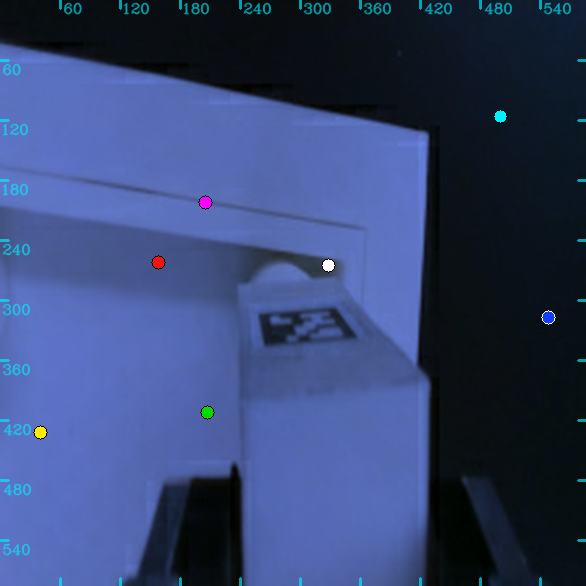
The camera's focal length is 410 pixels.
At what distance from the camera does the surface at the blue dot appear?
Approx. 17.8 cm
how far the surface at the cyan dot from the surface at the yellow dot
Approx. 19.2 cm
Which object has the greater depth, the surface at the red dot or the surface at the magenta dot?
The surface at the red dot
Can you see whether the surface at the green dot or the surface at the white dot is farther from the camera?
The surface at the green dot
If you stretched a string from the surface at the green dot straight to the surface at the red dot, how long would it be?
Approx. 3.7 cm
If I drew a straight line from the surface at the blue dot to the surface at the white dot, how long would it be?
Approx. 10.7 cm
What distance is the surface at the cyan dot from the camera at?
Approx. 17.2 cm
